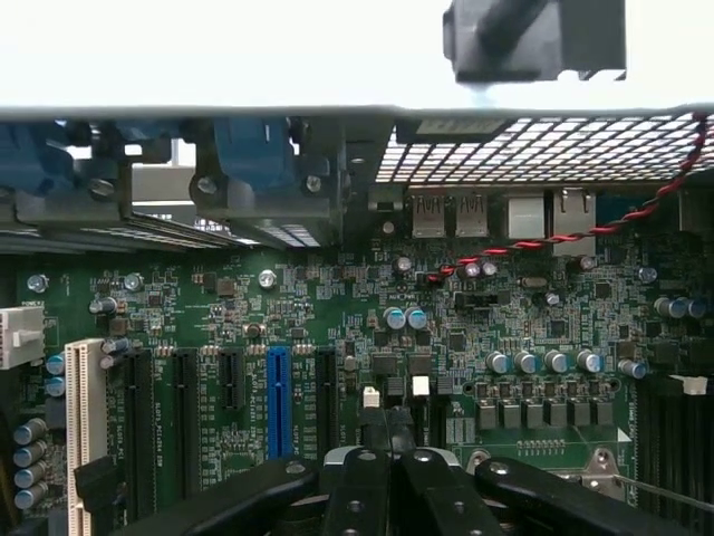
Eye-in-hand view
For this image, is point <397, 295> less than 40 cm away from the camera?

Yes.

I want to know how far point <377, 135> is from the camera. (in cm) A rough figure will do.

About 10 cm.

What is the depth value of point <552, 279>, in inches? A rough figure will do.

The camera is 8 in from point <552, 279>.

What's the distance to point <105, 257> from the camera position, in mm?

192 mm, roughly.

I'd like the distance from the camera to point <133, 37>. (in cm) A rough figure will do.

Point <133, 37> sits about 4 cm away.

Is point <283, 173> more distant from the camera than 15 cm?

No.

